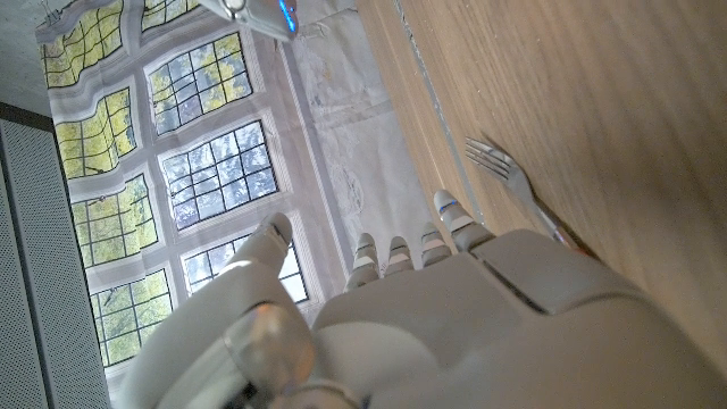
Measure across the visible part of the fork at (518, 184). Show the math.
Physical span ≈ 12.4 cm
Edge pixels: (469, 137), (593, 256)
Span in pixels = √((593 - 469)² + (256 - 137)²) = 172 px
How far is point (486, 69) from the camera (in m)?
0.174
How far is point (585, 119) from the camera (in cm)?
11.3
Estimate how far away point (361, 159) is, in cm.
55.9
